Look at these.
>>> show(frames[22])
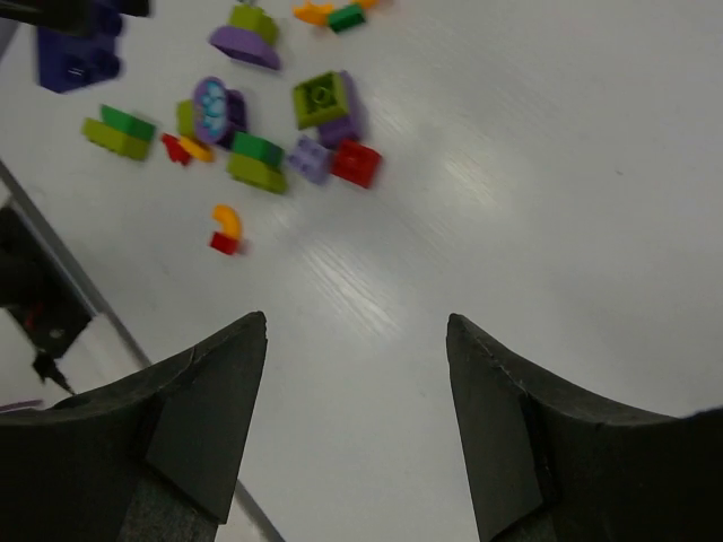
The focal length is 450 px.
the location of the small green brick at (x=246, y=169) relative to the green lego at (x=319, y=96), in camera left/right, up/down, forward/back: 6.8 cm left, 5.4 cm down and 2.7 cm forward
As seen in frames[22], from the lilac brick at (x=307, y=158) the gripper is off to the right.
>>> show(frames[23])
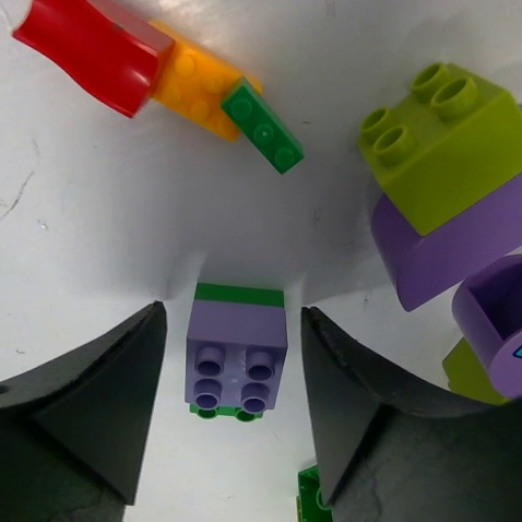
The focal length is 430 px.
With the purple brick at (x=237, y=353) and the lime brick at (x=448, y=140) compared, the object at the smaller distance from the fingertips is the purple brick.
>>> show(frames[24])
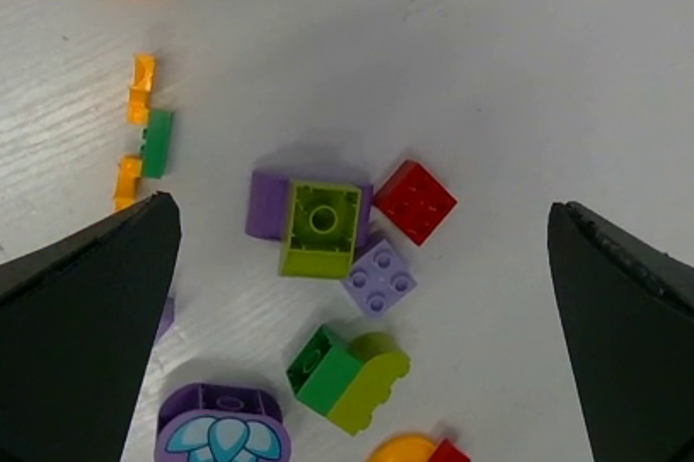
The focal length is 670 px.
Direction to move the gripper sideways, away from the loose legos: right.
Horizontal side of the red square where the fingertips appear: left
